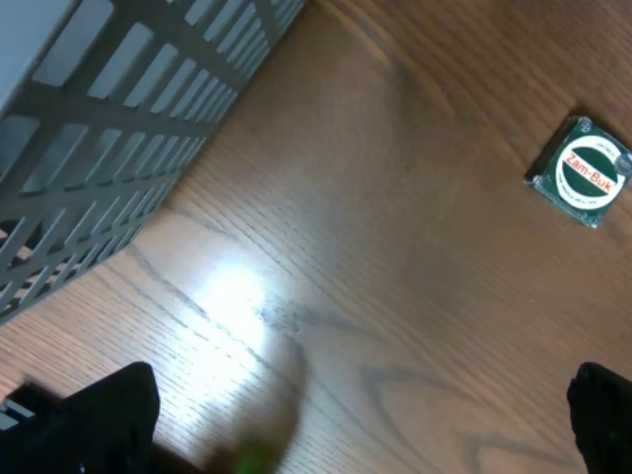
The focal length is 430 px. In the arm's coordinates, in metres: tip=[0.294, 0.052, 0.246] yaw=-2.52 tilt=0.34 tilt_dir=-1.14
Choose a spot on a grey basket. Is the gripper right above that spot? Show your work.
Grey basket: at (74, 132)
Spot straight below the gripper: (337, 240)
Error right in the image ≈ -0.091 m
Error up in the image ≈ 0.062 m
Image right, in the arm's axes = (cos(yaw), sin(yaw)) = (cos(-2.52), sin(-2.52)) = (-0.813, -0.582)
Image up, in the arm's axes = (-sin(yaw), cos(yaw)) = (0.582, -0.813)
Move = error right × image right + error up × image up = -0.091 × (-0.813, -0.582) + 0.062 × (0.582, -0.813) = (0.110, 0.003) m
New position = tip + move = (0.294, 0.052) + (0.110, 0.003) = (0.404, 0.055) m
Length of the move = √(0.110² + 0.003²) = 0.110 m
Lined up (within 0.02 m)? 0.110 ≥ 0.02, so no
